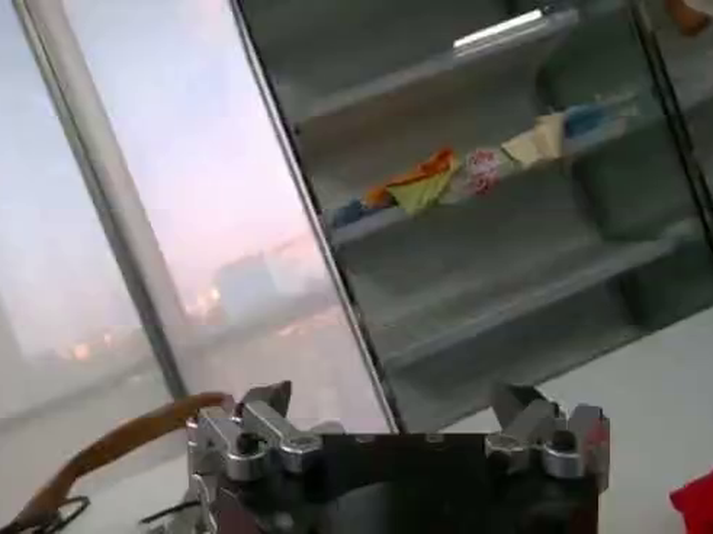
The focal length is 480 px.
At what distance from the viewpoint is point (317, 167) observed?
5.344 ft

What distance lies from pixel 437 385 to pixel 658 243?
792 mm

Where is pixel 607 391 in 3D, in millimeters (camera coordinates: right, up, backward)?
(266, -131, -500)

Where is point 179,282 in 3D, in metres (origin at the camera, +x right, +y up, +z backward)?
(-0.657, -0.057, -1.781)

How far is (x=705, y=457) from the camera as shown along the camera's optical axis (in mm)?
348

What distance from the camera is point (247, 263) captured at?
70.55 inches

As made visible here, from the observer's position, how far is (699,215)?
4.103ft

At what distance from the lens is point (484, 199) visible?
164.2 centimetres

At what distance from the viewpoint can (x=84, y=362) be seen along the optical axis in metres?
1.765

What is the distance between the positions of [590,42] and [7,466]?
243.4 centimetres

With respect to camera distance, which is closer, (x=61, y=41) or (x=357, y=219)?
(x=357, y=219)

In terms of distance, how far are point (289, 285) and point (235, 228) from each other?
289 mm

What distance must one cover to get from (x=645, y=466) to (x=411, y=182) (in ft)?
3.197

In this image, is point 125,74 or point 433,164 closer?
point 433,164

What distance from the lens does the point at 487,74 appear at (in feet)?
4.773

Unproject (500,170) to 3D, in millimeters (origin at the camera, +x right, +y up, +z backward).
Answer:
(380, 255, -1264)

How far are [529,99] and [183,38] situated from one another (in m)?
1.271

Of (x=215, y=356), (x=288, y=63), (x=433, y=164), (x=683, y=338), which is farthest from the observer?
(x=215, y=356)

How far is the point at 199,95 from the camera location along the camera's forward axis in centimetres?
176.7

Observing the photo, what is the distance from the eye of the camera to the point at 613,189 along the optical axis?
1555 millimetres

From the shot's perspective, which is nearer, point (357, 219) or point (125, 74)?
point (357, 219)

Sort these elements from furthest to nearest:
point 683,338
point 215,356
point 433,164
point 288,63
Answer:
point 215,356 > point 288,63 > point 433,164 > point 683,338

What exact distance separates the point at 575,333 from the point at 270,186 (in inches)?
47.46
